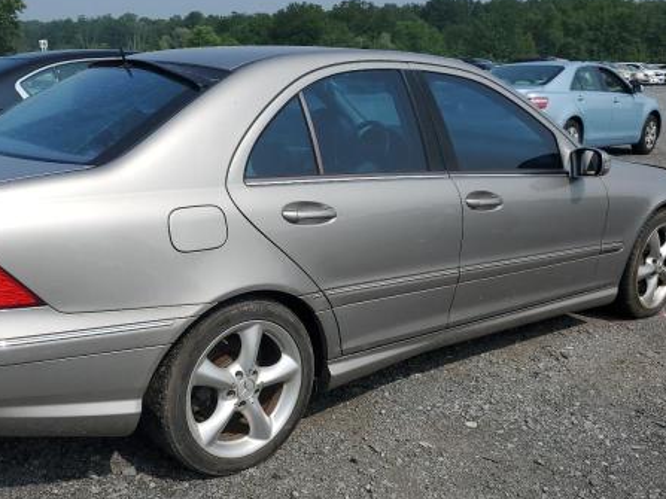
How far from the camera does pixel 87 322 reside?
8.20ft

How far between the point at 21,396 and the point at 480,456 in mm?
1775

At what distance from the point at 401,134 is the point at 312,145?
0.54 meters

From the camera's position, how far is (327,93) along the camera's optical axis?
3.28 m

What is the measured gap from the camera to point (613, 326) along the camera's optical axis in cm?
485

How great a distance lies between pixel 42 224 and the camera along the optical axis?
2.43 metres

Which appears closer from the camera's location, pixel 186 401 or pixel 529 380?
pixel 186 401

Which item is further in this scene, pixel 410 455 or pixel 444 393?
pixel 444 393

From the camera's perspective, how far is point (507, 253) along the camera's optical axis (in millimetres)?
3820

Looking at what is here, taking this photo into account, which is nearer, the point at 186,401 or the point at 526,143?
the point at 186,401

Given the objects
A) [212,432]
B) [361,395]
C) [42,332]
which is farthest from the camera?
[361,395]

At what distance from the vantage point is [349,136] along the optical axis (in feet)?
10.9

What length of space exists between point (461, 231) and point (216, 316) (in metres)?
1.30

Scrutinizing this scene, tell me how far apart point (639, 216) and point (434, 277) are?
173 centimetres

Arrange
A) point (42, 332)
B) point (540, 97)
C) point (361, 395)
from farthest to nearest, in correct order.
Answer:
point (540, 97)
point (361, 395)
point (42, 332)

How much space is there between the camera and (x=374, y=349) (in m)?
3.39

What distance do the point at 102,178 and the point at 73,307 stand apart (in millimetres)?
434

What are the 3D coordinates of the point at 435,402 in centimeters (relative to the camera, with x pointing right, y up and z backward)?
(47, -70, -369)

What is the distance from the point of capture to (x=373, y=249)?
3.23 meters

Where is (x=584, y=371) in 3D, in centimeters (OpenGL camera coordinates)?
(127, -62, -416)

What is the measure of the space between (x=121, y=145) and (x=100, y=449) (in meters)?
1.22

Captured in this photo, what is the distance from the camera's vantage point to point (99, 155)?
272 centimetres

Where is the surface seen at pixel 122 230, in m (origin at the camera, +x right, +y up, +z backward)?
(-0.68, 0.06, -2.54)
